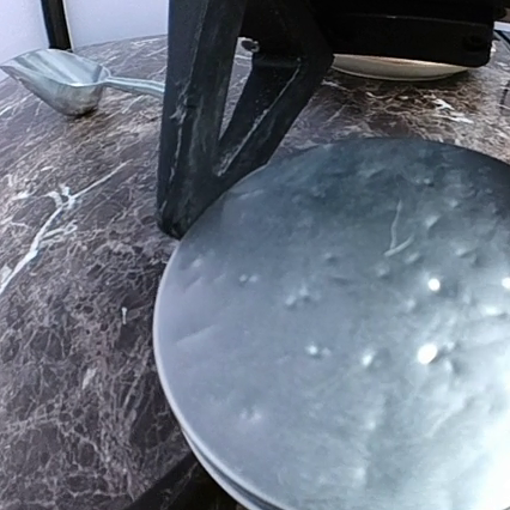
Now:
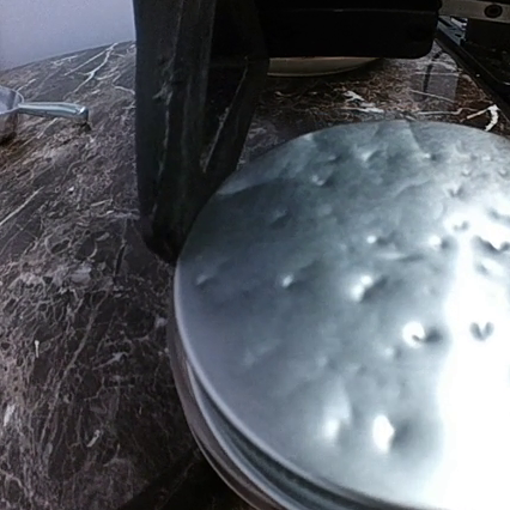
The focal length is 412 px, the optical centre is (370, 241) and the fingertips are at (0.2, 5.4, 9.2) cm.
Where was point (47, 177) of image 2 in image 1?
[134, 151]
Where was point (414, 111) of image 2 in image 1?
[502, 125]
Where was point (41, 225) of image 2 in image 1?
[130, 196]
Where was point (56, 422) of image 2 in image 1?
[143, 389]
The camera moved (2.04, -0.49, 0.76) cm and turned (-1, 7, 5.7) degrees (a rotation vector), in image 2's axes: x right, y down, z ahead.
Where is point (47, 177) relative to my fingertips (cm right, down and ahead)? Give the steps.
Same point in image 1: (134, 151)
Lens distortion: too large to triangulate
Depth ≈ 19.9 cm
Right of the camera ≈ -20.1 cm
Down from the camera ≈ -4.0 cm
From the fingertips = (right, down, depth) - fingertips = (-20.1, -4.0, 19.9) - (0.2, 5.4, 9.2) = (-20.3, -9.4, 10.7) cm
Would closing now pinch that exact spot? no
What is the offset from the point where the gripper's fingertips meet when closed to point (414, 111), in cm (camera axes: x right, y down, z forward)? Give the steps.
Same point in image 1: (502, 125)
Lens distortion: too large to triangulate
Depth ≈ 27.2 cm
Right of the camera ≈ 3.0 cm
Down from the camera ≈ -8.9 cm
From the fingertips = (right, down, depth) - fingertips = (3.0, -8.9, 27.2) - (0.2, 5.4, 9.2) = (2.8, -14.3, 18.0) cm
Would closing now pinch that exact spot? no
